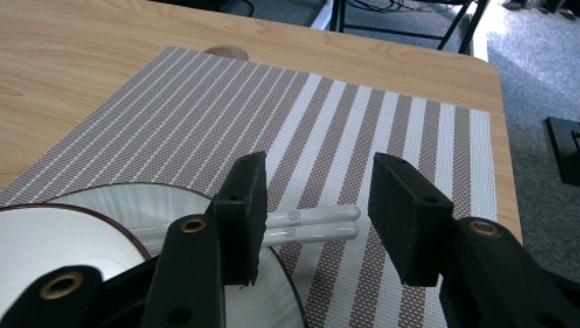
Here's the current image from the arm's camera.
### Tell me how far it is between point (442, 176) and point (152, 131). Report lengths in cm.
Estimated: 21.1 cm.

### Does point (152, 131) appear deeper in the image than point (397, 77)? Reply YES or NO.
NO

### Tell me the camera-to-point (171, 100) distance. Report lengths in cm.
24.8 cm, roughly.

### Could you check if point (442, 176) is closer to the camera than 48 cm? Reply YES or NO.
YES

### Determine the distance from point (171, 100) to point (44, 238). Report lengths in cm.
~16.4 cm

